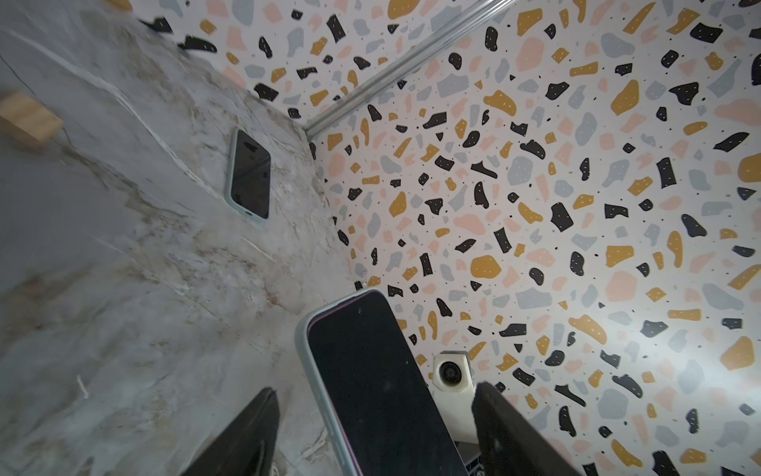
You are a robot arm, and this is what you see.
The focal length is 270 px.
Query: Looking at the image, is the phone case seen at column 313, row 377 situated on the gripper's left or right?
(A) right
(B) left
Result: B
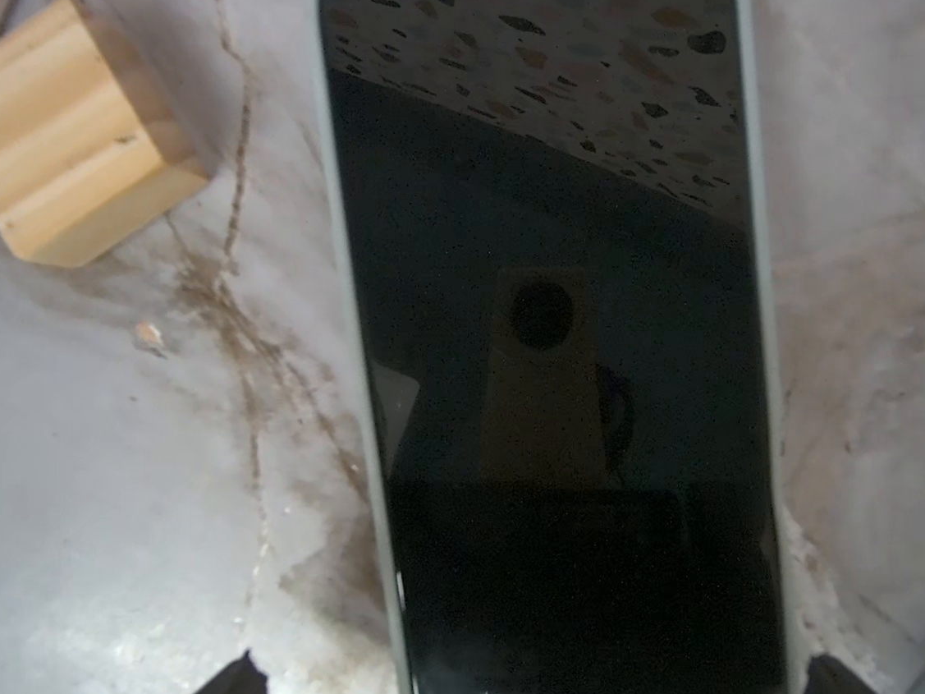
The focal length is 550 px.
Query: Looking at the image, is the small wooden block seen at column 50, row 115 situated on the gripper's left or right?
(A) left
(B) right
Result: A
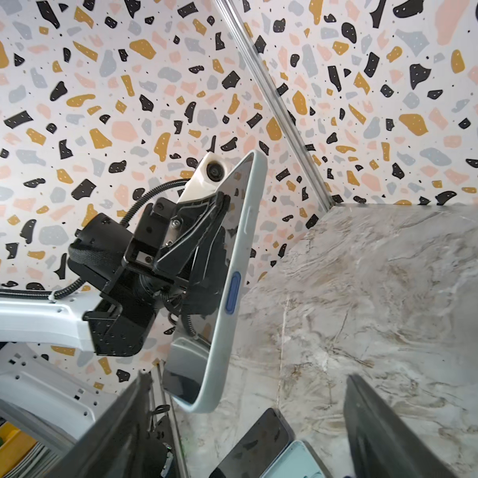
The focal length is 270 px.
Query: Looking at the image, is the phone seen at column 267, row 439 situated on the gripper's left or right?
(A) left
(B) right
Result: B
